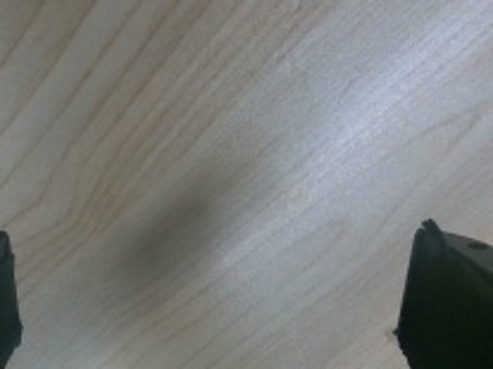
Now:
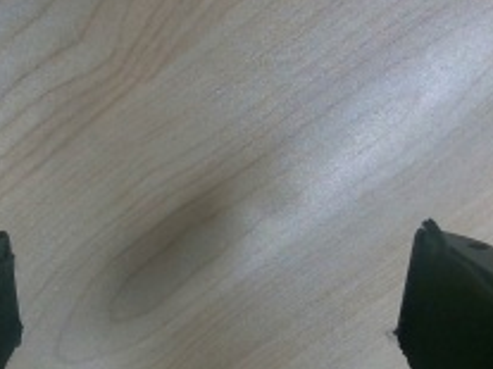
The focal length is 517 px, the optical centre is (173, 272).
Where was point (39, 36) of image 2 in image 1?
[3, 202]
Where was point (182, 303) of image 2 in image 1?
out of view
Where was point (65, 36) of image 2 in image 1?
[26, 200]
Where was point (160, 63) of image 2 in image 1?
[112, 215]
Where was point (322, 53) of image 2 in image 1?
[255, 196]
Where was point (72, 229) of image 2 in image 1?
[46, 357]
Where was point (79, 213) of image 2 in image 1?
[51, 343]
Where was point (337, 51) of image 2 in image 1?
[267, 193]
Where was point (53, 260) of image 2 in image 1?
out of view
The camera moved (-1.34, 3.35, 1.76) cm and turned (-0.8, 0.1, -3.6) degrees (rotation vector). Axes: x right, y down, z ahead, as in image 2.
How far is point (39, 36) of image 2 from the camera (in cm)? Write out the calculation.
Same point in image 1: (3, 202)
Lens distortion: small
Without the rotation = (3, 202) rotated by (0.8, -0.1, 3.6) degrees = (7, 184)
Shift in y = 184 - 36 = 148 px
Pixels from centre = 184 - 272 = -88 px
Depth = (focal length * move down - pixels from centre * move ahead) / shift = (517 * 3.35 - (-88) * 1.76) / 148 = (1731.95 - (-154.88)) / 148 = 1886.83 / 148 = 12.7 cm
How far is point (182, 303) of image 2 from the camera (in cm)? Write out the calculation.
Same point in image 1: out of view, so can't triangulate
Estimated depth: about 15.2 cm
